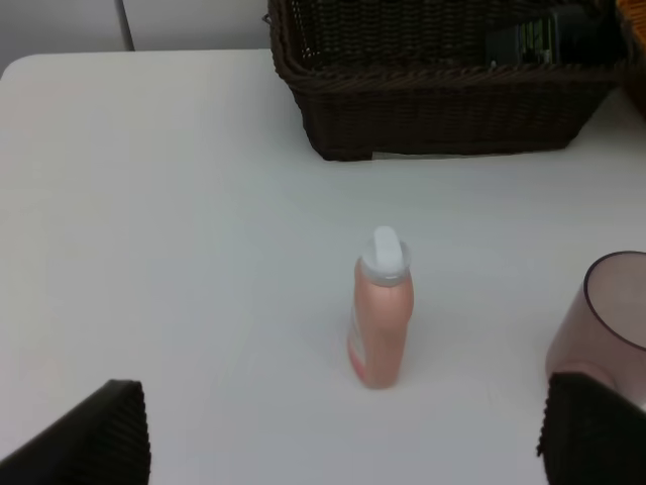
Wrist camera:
What's the range from the camera to pixel (398, 88)?
=> About 44.9 centimeters.
What's the camera's distance to pixel (483, 362)?
=> 41.7 centimeters or so.
What's the z-distance of pixel (275, 367) from the camera?
=> Somewhere near 41.1 centimeters.
What distance is pixel (367, 104) from the camera at?
=> Close to 47.0 centimeters.
What depth would a depth sensor at the camera report for pixel (305, 127)?
=> Around 52.1 centimeters.
At what distance from the camera does pixel (246, 305) appear?
=> The camera is 44.1 centimeters from pixel (246, 305).
Please report the distance between the lens and pixel (92, 149).
=> It's 53.9 centimeters away.
